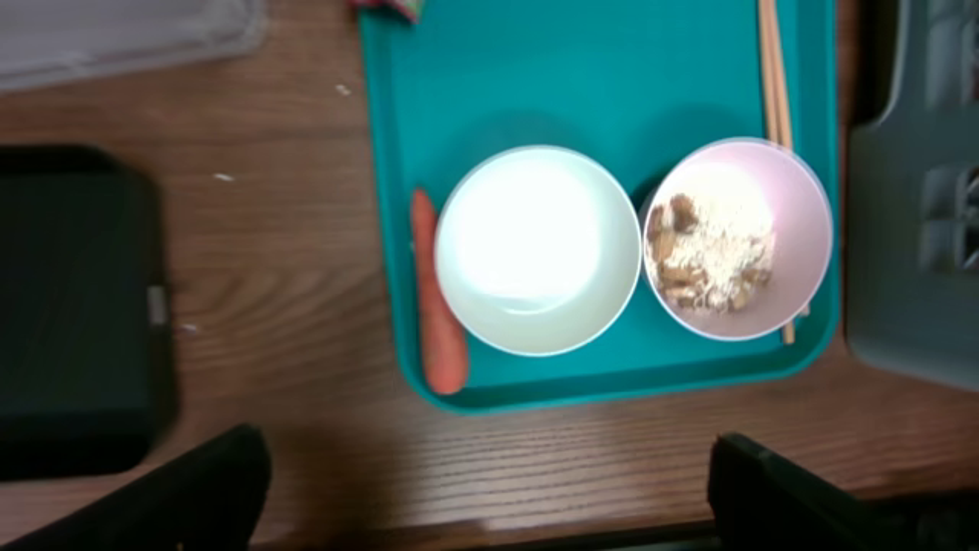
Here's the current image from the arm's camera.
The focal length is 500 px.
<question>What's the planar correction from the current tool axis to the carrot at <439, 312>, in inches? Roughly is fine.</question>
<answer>1 inch to the left, then 3 inches down</answer>
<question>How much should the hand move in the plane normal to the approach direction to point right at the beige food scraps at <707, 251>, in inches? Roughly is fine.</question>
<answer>5 inches to the right, then 2 inches down</answer>
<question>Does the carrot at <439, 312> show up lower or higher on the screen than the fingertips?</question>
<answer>higher</answer>
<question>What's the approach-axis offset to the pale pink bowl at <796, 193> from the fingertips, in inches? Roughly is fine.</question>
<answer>9 inches</answer>
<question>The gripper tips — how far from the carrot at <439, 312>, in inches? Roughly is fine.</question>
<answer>8 inches</answer>
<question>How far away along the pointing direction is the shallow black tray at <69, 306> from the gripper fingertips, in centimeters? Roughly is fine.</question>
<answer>20 centimeters</answer>
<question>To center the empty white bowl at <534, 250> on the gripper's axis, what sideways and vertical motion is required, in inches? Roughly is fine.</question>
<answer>1 inch to the right, then 2 inches down</answer>
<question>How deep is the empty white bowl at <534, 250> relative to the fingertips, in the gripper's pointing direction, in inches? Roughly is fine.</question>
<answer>9 inches</answer>
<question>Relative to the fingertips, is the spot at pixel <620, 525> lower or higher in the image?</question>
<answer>lower</answer>
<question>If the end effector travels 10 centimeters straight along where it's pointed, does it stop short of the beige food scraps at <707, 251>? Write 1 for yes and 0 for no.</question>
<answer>1</answer>
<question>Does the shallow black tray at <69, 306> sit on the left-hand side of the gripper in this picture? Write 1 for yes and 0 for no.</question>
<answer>1</answer>
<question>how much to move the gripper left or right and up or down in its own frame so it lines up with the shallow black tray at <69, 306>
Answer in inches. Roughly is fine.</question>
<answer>10 inches to the left, then 3 inches down</answer>
